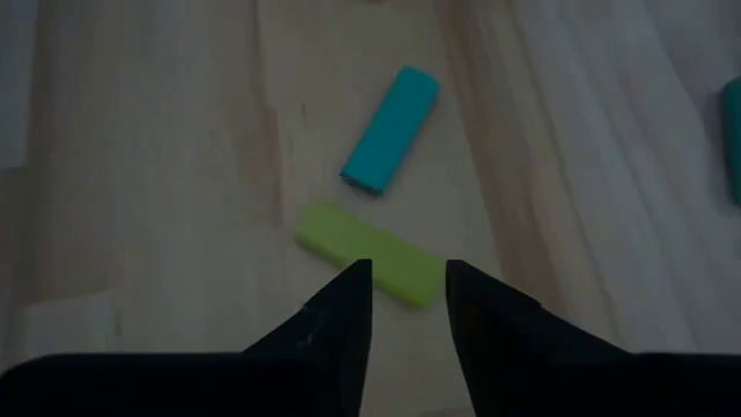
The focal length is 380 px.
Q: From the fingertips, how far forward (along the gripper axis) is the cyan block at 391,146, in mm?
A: 105
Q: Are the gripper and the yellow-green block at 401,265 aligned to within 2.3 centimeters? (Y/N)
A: N.
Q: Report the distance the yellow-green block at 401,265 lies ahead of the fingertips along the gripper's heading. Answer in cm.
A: 6.6
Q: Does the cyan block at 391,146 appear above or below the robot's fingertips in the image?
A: Above.
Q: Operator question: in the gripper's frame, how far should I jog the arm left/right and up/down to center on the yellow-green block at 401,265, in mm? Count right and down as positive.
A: 3, 33
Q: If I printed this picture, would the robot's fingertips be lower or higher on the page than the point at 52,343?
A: Higher.
